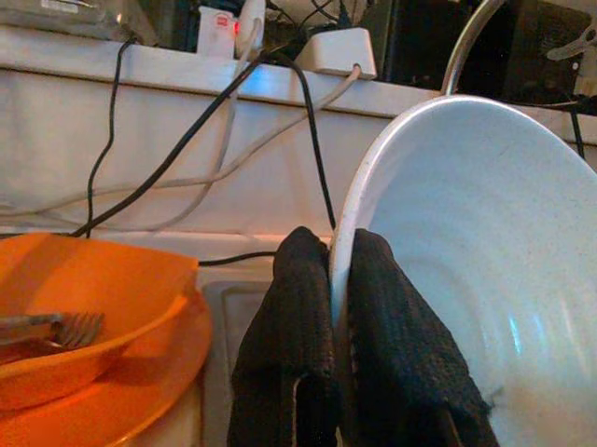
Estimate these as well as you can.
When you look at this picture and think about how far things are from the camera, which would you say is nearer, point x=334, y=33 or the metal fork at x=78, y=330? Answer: The metal fork at x=78, y=330.
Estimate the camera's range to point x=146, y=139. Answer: Roughly 41.2 cm.
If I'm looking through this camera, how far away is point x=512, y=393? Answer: Roughly 15.4 cm.
